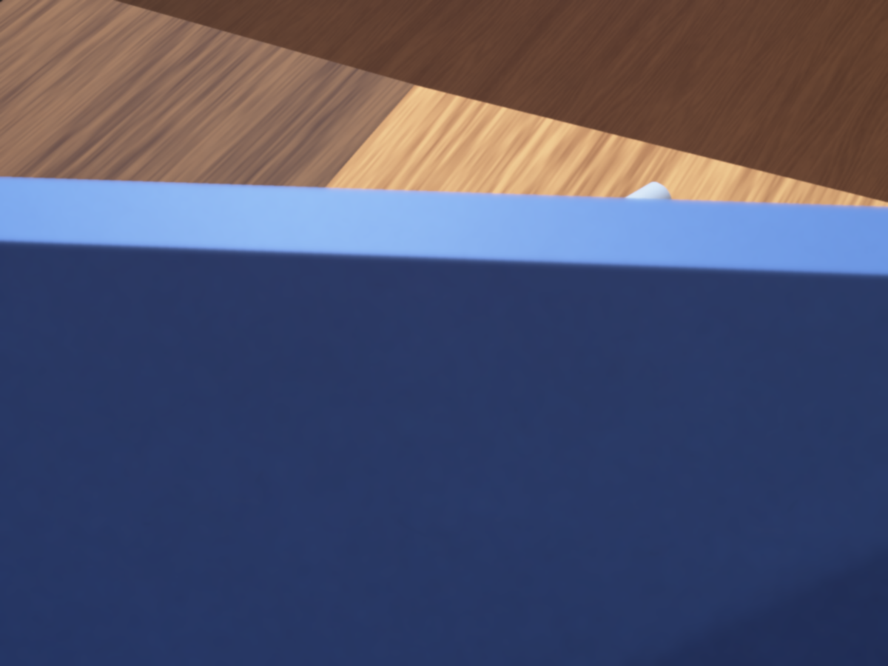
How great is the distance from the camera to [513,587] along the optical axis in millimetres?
246

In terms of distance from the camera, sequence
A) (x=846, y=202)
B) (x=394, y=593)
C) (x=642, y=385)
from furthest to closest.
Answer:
(x=846, y=202) → (x=394, y=593) → (x=642, y=385)

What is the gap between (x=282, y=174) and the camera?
0.42 metres

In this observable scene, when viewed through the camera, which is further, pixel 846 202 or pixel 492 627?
pixel 846 202

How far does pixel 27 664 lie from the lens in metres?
0.27

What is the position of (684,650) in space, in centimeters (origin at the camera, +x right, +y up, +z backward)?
(3.5, -4.6, -25.1)

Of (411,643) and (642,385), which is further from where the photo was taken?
(411,643)

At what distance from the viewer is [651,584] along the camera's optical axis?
24.2 cm

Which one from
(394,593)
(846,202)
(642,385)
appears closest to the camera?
(642,385)

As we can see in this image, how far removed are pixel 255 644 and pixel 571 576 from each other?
0.05m

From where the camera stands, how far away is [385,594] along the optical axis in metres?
0.25

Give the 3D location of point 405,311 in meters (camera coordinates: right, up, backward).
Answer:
(-0.005, 0.003, -0.212)

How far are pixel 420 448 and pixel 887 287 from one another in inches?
2.57

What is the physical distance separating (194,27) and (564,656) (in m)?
0.27

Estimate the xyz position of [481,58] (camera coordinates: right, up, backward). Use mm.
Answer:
(34, 252, -1576)

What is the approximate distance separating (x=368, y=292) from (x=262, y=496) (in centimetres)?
4.3

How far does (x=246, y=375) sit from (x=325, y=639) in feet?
0.18

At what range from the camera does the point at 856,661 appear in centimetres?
24.9

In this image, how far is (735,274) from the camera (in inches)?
7.95

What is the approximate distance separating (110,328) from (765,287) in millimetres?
83

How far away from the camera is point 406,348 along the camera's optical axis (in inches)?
8.53

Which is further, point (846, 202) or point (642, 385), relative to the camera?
point (846, 202)

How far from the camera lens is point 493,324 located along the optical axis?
212 mm
